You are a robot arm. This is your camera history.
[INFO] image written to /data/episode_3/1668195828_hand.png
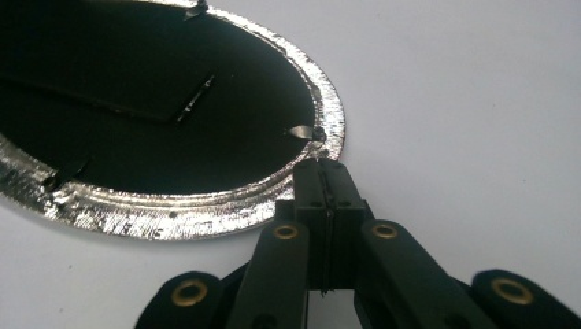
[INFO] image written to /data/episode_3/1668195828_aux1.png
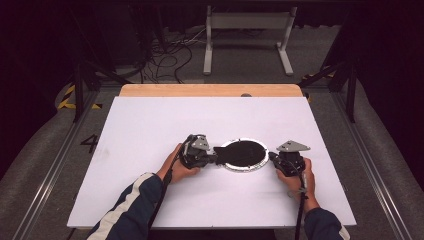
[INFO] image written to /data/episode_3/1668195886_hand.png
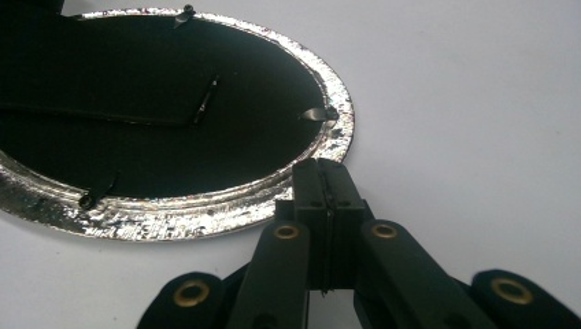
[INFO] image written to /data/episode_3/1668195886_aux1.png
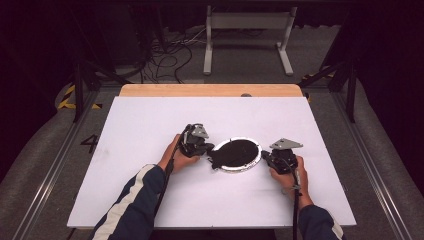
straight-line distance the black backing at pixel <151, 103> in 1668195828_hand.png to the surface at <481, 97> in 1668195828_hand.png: 6.3 inches
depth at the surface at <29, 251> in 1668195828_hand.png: 3.8 inches
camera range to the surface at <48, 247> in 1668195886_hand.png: 4.0 inches
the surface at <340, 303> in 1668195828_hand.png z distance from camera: 3.5 inches
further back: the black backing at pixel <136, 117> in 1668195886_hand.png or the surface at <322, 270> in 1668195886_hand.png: the black backing at pixel <136, 117> in 1668195886_hand.png
